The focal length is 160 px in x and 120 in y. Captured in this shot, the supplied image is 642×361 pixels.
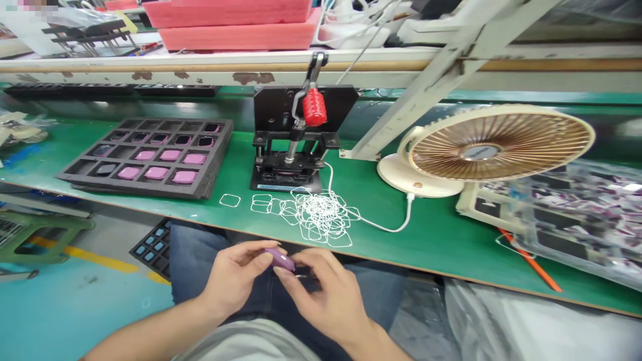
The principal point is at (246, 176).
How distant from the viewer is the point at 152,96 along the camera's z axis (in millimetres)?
845

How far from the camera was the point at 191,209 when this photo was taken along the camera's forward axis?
0.368 meters

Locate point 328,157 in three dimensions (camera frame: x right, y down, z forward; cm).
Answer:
(22.6, -7.0, 44.0)

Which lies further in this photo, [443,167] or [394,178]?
[394,178]

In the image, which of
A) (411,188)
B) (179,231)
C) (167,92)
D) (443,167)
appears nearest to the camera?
(443,167)

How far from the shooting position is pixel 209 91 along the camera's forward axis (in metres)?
0.720

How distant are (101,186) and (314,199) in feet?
1.530

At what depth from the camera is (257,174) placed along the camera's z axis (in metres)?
0.390

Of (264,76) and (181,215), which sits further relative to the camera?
(181,215)

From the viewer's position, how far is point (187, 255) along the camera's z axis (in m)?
0.437

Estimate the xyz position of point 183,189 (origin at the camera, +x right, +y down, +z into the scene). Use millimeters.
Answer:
(-124, 33, 316)

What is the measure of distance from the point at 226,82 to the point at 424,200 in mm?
521

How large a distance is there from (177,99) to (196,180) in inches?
31.30

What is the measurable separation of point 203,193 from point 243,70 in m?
0.332

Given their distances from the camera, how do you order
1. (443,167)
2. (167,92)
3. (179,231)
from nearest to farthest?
(443,167) → (179,231) → (167,92)

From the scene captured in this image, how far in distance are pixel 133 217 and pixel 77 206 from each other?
0.446 m

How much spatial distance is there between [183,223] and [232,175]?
0.891ft

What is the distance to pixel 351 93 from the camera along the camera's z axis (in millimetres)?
223

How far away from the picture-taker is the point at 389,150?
40.4 cm

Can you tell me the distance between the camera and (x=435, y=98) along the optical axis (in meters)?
0.243

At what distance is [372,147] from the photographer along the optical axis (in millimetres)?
369

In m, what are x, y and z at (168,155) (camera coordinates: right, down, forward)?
(-0.194, -0.070, 0.392)

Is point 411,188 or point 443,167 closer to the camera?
point 443,167
